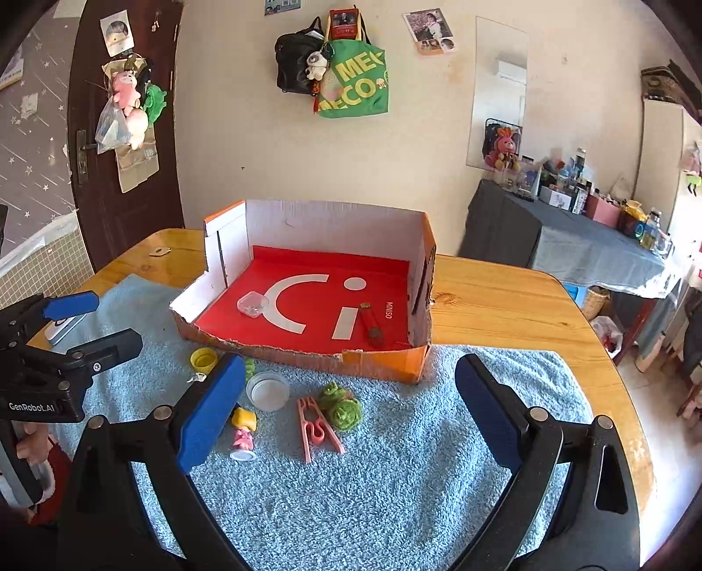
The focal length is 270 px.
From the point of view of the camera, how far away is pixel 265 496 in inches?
5.76

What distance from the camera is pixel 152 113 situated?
0.964 m

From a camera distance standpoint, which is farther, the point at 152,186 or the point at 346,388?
the point at 152,186

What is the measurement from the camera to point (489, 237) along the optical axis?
3.517 ft

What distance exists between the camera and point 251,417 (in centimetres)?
19.5

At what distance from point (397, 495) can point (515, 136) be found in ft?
4.934

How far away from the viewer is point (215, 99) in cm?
115.3

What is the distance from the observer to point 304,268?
0.422 meters

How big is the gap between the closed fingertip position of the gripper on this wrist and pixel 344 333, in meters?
0.172

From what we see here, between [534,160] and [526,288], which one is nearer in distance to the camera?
[526,288]

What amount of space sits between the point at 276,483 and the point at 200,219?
1.803 m

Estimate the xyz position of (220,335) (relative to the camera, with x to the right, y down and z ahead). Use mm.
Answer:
(-146, 63, 280)

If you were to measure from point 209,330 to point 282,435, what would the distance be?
0.512ft

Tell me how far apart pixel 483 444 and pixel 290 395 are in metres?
0.180

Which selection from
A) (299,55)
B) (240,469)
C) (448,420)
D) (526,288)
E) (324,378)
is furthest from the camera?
(299,55)

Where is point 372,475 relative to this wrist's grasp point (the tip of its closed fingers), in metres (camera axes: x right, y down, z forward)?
(0.017, 0.112, 0.038)

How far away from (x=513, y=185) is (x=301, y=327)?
3.804 feet

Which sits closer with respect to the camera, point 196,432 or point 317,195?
point 196,432

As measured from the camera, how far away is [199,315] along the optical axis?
30.8cm

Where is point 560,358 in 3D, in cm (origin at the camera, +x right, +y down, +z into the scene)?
(27.4, 10.2, 26.0)

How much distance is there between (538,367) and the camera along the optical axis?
251 millimetres

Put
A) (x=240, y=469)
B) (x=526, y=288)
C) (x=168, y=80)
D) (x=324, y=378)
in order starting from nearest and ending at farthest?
(x=240, y=469)
(x=324, y=378)
(x=526, y=288)
(x=168, y=80)

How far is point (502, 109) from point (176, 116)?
187.7cm

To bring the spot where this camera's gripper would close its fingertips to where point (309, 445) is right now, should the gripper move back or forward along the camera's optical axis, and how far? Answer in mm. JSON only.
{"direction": "forward", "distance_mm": 59}

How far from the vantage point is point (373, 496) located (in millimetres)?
151

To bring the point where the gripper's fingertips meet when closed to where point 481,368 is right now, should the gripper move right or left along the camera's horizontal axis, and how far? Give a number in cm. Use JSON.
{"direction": "right", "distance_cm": 4.7}

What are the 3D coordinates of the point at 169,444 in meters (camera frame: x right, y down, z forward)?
(-0.048, 0.044, 0.051)
